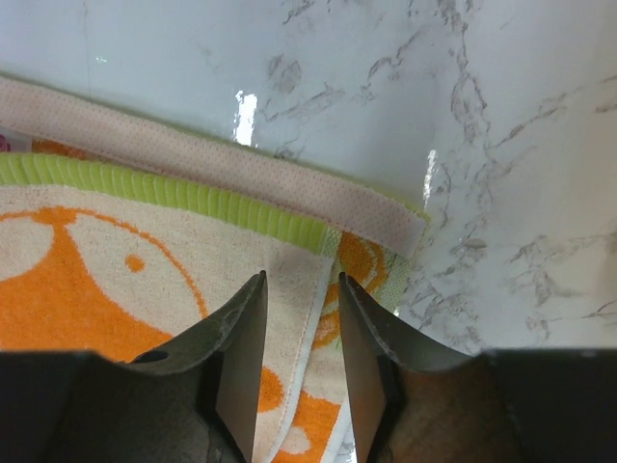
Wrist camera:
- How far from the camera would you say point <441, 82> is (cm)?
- 12.9 centimeters
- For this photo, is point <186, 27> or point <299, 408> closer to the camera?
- point <186, 27>
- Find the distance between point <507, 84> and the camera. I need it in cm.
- 12.5 centimeters
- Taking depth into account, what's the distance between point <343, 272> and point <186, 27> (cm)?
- 11.1 centimeters
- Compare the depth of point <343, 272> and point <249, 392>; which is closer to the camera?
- point <249, 392>
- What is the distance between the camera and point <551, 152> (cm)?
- 13.0 centimeters
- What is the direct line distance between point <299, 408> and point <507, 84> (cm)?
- 16.4 centimeters
